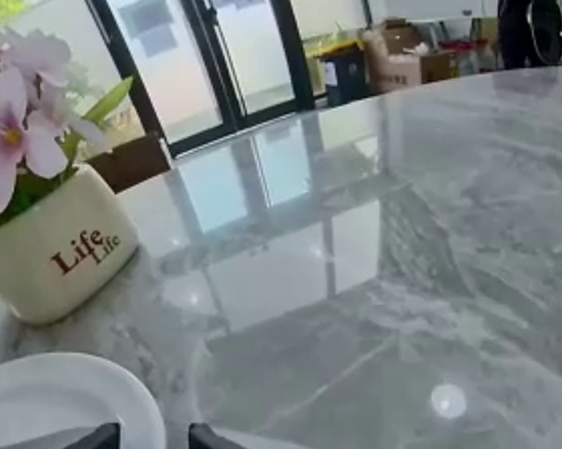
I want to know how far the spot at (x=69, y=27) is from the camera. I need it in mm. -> 2010 millimeters from the camera.
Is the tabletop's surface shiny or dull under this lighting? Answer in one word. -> Shiny
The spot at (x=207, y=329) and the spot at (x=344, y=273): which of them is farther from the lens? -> The spot at (x=344, y=273), I'd say.
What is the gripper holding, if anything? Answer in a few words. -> Nothing that can be seen
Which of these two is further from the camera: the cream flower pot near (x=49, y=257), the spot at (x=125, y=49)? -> The spot at (x=125, y=49) is deeper.
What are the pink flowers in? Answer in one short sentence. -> The pink flowers are in a cream pot with red and brown lettering.
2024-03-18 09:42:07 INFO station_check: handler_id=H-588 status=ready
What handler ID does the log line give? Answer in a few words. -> H-588
